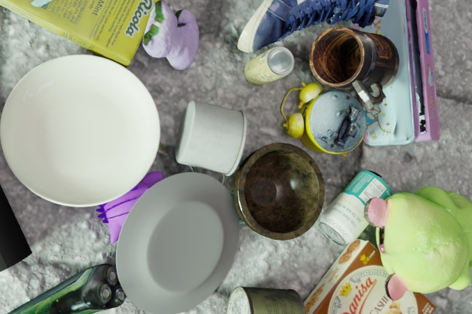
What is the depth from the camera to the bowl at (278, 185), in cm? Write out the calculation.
Opposite edges: (279, 142), (279, 240)
Real size parallel to the image plane ≈ 12.6 cm
Size in the image = 240 − 142 = 98 px
Focal length ≈ 640 px
Distance from the camera = focal length × real size / size in the image = 640 × 12.6 / 98 = 82.3 cm
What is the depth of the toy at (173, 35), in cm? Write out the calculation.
Opposite edges: (190, 11), (171, 66)
Real size parallel to the image plane ≈ 7.1 cm
Size in the image = √((190 − 171)² + (66 − 11)²) = 58 px
Distance from the camera = focal length × real size / size in the image = 640 × 7.1 / 58 = 78.3 cm
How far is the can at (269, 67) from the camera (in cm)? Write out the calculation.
Opposite edges: (245, 77), (293, 55)
Real size parallel to the image plane ≈ 6.7 cm
Size in the image = √((293 − 245)² + (77 − 55)²) = 53 px
Distance from the camera = focal length × real size / size in the image = 640 × 6.7 / 53 = 80.9 cm
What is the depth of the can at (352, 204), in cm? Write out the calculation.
Opposite edges: (380, 175), (327, 237)
Real size parallel to the image plane ≈ 10.9 cm
Size in the image = √((380 − 327)² + (237 − 175)²) = 82 px
Distance from the camera = focal length × real size / size in the image = 640 × 10.9 / 82 = 85.1 cm
